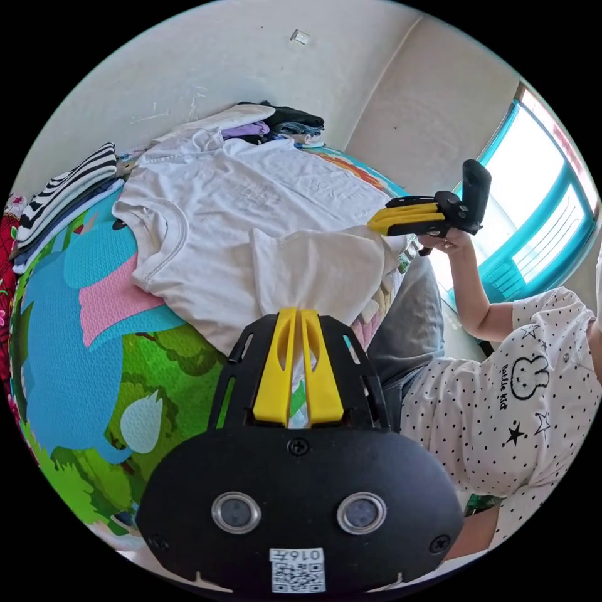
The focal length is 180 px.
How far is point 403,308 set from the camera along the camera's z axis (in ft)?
1.652

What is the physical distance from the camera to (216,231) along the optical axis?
22.3cm

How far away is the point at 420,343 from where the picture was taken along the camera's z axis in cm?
45.8

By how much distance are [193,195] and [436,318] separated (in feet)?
2.312

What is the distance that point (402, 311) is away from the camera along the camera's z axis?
1.651ft

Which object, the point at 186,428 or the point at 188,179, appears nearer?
the point at 186,428

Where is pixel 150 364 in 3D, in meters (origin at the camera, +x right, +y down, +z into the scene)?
(-0.149, 0.056, 0.131)

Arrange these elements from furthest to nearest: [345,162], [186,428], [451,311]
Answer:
[451,311] → [345,162] → [186,428]

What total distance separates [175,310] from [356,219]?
362 mm

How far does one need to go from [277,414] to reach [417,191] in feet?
6.195

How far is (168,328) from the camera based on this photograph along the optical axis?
0.501 feet

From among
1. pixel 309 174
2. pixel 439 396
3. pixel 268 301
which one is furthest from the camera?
pixel 309 174

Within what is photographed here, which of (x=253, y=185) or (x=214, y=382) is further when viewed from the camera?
(x=253, y=185)

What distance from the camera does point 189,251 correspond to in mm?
195

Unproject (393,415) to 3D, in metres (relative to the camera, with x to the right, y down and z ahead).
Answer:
(0.204, 0.241, 0.322)

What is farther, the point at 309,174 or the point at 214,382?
the point at 309,174

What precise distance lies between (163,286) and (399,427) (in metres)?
0.476

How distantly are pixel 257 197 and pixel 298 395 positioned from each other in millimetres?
326

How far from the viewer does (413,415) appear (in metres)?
0.284

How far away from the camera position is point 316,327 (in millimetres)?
104

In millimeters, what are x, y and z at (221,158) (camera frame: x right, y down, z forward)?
(-218, -401, 348)

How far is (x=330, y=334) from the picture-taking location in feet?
0.320

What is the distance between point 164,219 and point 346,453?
33.0cm
